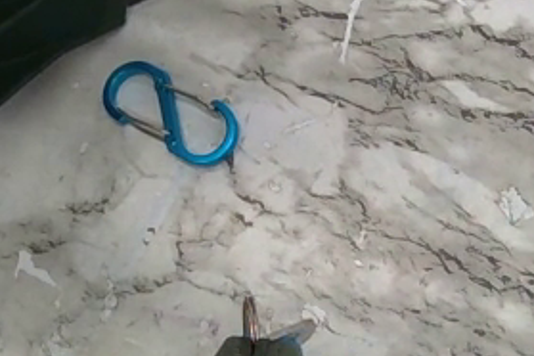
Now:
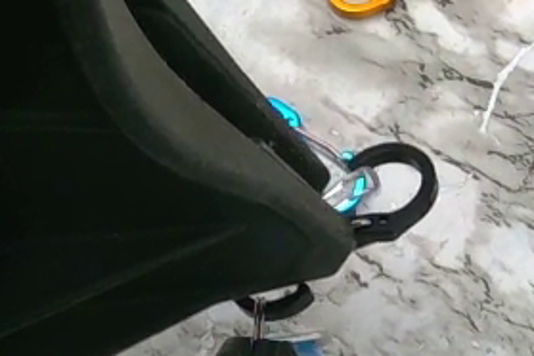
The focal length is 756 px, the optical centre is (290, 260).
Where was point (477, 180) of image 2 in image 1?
[342, 108]
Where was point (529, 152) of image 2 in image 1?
[388, 73]
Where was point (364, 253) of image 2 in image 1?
[245, 193]
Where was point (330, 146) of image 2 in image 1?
[200, 97]
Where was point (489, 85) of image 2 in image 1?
[343, 16]
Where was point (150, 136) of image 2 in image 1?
moved
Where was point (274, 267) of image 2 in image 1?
moved
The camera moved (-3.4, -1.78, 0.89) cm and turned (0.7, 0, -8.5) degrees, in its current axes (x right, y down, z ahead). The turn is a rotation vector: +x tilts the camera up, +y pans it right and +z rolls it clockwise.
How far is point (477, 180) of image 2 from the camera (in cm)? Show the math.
Same point in image 1: (342, 108)
Lens distortion: small
With the camera's turn undone = (342, 108) rotated by (-0.7, 0, 8.5) degrees = (363, 127)
Parallax in x = 363 − 477 = -114 px
Pixels from centre = 363 − 290 = 73 px
Depth = (focal length × move right − pixels from centre × move ahead) ÷ parallax = (756 × (-3.4) − 73 × 0.89) ÷ (-114) = (-2570.4 − 64.97) ÷ (-114) = -2635.37 ÷ (-114) = 23.1 cm
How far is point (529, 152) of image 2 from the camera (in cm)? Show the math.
Same point in image 1: (388, 73)
Lens distortion: small
With the camera's turn undone = (388, 73) rotated by (-0.7, 0, 8.5) degrees = (414, 99)
Parallax in x = 414 − 529 = -115 px
Pixels from centre = 414 − 290 = 124 px
Depth = (focal length × move right − pixels from centre × move ahead) ÷ parallax = (756 × (-3.4) − 124 × 0.89) ÷ (-115) = (-2570.4 − 110.36) ÷ (-115) = -2680.76 ÷ (-115) = 23.3 cm
